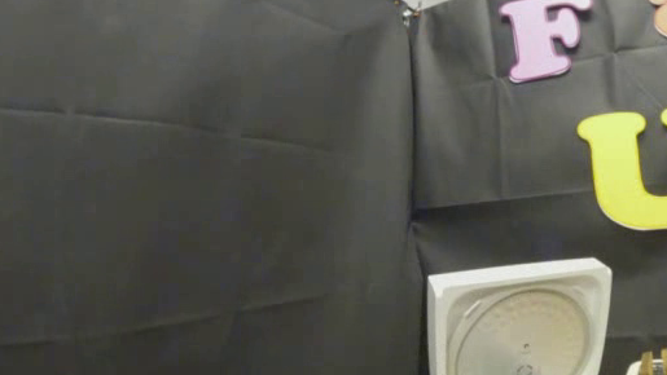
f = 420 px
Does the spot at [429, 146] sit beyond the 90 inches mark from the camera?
no
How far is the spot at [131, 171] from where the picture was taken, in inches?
30.2 inches
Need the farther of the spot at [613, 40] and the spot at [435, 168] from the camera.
the spot at [435, 168]
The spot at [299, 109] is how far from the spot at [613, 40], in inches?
35.5 inches
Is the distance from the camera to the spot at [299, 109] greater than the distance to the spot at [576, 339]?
yes
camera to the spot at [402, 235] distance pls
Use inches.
48.3 inches
